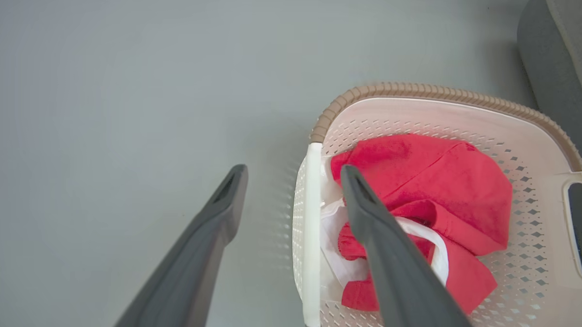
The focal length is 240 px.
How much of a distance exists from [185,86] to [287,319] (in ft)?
0.984

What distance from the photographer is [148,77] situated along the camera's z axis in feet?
0.916

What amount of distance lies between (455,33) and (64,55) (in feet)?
1.973

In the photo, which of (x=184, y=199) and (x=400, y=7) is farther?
(x=400, y=7)

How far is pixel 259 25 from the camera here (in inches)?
12.96

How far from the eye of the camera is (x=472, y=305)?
0.219m

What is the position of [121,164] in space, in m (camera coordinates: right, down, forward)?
(-0.187, 0.002, 0.254)

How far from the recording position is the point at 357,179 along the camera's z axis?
0.095 metres

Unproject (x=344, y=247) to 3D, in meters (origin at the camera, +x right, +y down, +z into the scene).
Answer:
(0.055, 0.087, 0.246)

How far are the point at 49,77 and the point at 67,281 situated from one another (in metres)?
0.227

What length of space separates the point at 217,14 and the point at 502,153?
0.388 m

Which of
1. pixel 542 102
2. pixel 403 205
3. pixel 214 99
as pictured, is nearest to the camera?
pixel 403 205

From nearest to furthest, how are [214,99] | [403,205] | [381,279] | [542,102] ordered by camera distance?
[381,279] < [403,205] < [214,99] < [542,102]

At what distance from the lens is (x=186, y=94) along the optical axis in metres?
0.286

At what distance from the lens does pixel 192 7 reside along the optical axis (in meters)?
0.311

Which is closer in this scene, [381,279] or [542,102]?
[381,279]

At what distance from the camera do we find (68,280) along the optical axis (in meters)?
0.221

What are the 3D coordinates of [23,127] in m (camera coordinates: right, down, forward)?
(-0.291, -0.039, 0.237)

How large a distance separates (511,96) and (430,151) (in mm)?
329

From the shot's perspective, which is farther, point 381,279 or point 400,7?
point 400,7

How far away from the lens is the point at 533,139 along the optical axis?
226mm

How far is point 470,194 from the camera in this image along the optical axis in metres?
0.236

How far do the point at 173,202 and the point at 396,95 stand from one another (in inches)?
9.77
